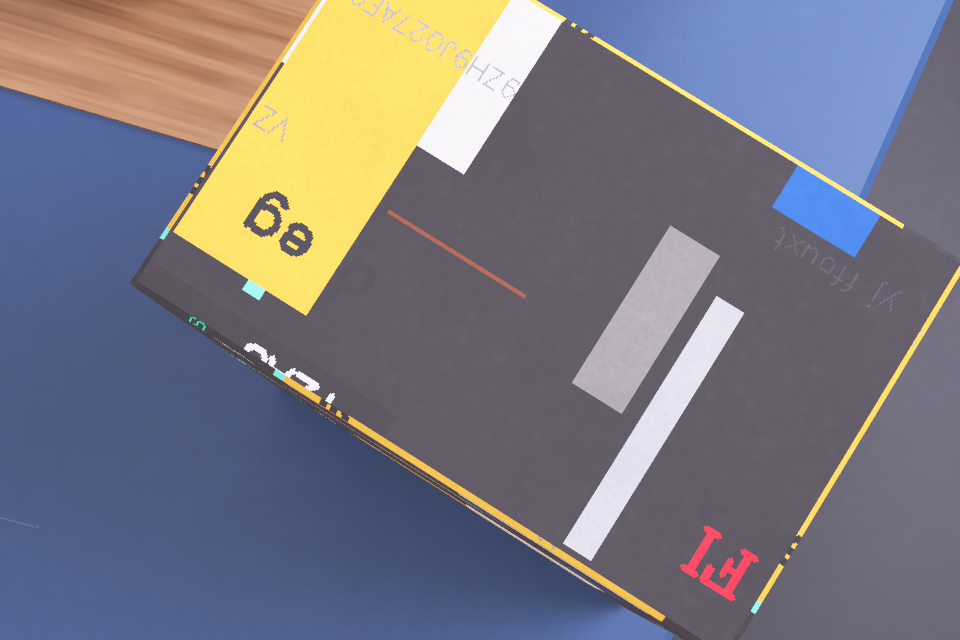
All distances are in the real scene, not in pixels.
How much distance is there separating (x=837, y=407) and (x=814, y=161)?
184 millimetres

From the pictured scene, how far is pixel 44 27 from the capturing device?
0.407 metres

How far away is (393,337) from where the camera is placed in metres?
0.231

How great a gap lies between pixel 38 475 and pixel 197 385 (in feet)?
0.135

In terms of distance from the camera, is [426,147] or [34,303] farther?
[34,303]

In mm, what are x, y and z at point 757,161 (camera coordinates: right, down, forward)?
(37, -21, 233)

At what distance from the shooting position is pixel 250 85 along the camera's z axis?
0.405m

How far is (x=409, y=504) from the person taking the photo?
0.395 meters

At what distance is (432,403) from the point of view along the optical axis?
9.04 inches

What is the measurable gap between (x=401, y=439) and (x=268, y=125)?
0.150 ft

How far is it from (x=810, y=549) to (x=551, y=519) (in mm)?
1007

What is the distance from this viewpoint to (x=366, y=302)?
231mm

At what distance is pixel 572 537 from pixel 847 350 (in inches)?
1.72

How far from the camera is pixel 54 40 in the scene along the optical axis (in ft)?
1.334

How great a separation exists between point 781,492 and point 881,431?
101.4cm

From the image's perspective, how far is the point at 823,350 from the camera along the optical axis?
230 mm

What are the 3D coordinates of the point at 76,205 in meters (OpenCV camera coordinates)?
(-0.093, -0.026, 0.404)

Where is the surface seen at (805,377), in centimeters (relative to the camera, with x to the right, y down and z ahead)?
(4.3, 0.8, 23.0)

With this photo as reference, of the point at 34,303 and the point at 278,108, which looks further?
the point at 34,303

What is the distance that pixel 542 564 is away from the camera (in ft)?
1.291
